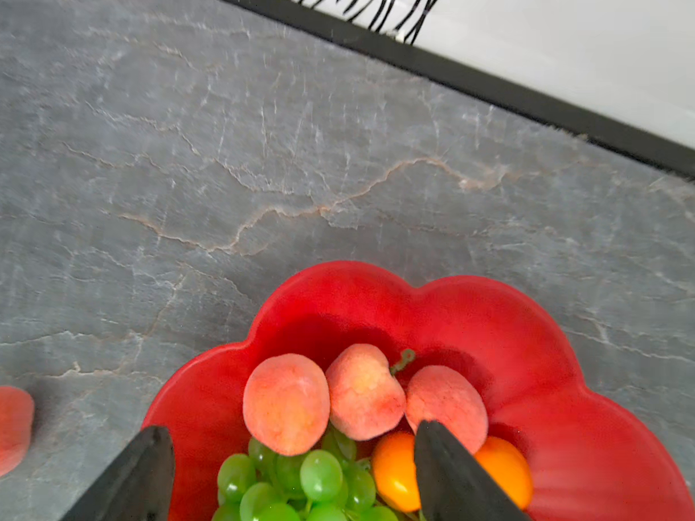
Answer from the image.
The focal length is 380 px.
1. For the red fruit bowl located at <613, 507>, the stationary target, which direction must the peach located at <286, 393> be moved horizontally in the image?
right
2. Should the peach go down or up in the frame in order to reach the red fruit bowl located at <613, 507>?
down
